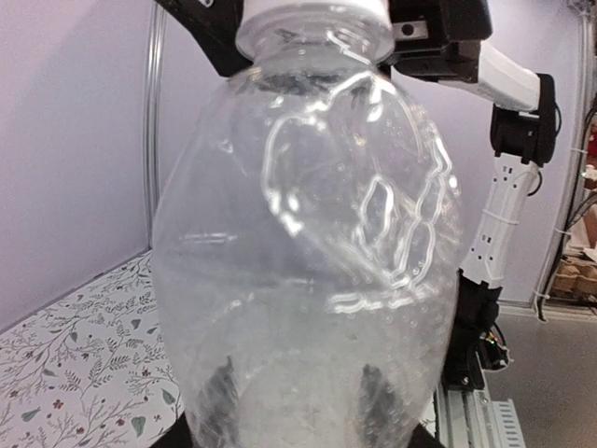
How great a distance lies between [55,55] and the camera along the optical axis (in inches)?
17.36

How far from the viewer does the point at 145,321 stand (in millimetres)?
512

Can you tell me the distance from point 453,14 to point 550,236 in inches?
27.77

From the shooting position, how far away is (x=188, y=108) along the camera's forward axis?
0.739 metres

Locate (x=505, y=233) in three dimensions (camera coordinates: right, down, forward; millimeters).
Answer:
(293, 19, 380)

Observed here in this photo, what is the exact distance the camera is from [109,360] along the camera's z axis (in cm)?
39.8

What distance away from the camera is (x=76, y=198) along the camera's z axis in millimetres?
575

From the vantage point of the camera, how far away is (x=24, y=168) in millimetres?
438

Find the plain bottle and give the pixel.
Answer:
[309,233]

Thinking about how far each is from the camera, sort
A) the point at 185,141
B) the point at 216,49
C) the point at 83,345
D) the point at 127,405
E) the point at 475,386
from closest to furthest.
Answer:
the point at 216,49, the point at 127,405, the point at 475,386, the point at 83,345, the point at 185,141

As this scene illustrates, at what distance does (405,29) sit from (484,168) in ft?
1.877

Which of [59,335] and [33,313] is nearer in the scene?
[59,335]

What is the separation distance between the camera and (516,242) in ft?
1.934

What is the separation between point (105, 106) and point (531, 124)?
816 millimetres

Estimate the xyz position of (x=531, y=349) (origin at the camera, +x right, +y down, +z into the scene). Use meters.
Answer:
(0.455, 0.250, 0.463)

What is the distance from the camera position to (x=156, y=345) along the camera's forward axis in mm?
453

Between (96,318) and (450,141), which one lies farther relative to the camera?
(450,141)

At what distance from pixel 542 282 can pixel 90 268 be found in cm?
106.0
